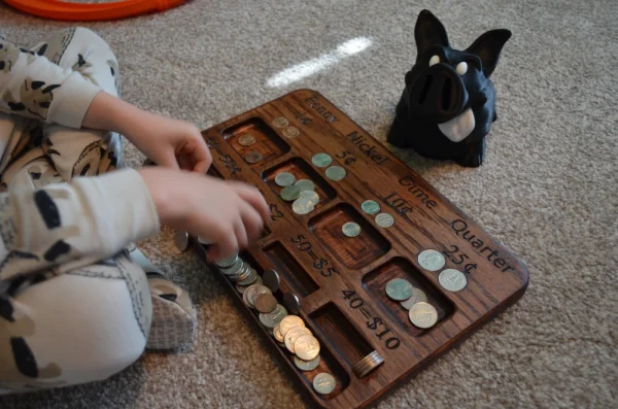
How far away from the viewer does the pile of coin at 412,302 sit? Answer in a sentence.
The camera is separated from the pile of coin at 412,302 by 0.759 m.
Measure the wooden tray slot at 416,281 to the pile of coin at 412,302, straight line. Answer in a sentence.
The wooden tray slot at 416,281 and the pile of coin at 412,302 are 0.025 m apart.
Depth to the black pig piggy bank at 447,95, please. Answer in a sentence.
The black pig piggy bank at 447,95 appears at a camera distance of 0.810 m.
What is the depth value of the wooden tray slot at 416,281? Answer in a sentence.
The distance between the lens and the wooden tray slot at 416,281 is 0.776 m.
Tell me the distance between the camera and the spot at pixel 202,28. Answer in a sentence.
Relative to the camera, the spot at pixel 202,28 sits at a depth of 1.070 m.
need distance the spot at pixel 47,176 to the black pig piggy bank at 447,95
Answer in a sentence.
The 3D distance between the spot at pixel 47,176 and the black pig piggy bank at 447,95 comes to 0.365 m.
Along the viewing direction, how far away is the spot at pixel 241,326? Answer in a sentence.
The depth of the spot at pixel 241,326 is 0.763 m.
